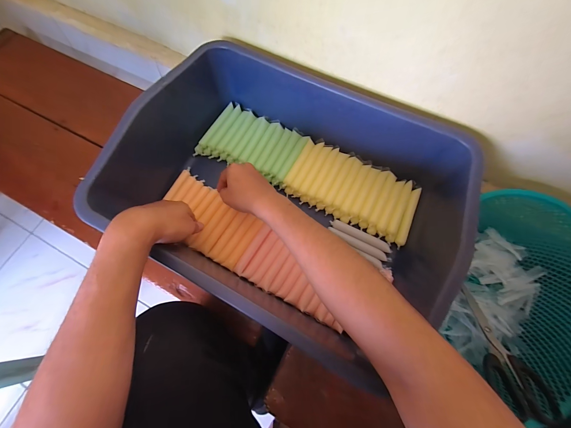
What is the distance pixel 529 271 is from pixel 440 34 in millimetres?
391

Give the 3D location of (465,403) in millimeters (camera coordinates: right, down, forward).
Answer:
(129, 136, 181)

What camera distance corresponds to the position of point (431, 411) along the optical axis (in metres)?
0.190

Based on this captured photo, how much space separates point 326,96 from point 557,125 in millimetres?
320

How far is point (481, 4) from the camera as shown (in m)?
0.266

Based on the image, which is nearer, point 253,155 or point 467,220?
point 467,220

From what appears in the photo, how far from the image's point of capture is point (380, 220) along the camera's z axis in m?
0.441

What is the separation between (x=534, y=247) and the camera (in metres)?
0.422

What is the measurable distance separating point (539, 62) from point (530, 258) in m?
0.316

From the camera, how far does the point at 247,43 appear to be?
0.448 meters

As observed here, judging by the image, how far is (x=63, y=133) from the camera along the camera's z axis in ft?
1.791

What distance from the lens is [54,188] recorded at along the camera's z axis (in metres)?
0.506

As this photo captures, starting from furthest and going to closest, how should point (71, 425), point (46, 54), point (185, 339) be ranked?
1. point (46, 54)
2. point (185, 339)
3. point (71, 425)

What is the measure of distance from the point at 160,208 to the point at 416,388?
0.311 meters

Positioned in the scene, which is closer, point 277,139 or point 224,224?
point 224,224

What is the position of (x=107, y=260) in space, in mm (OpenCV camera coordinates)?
(-177, 46, 252)

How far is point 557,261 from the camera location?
40.1 cm

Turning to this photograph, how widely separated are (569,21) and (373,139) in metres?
0.243

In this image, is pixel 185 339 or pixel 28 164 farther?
pixel 28 164

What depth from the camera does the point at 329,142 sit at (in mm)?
487

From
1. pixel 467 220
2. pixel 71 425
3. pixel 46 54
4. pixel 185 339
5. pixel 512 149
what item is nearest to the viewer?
pixel 71 425

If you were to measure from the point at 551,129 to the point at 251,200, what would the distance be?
16.86 inches

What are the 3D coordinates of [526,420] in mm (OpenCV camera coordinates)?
(279, 239, 292)
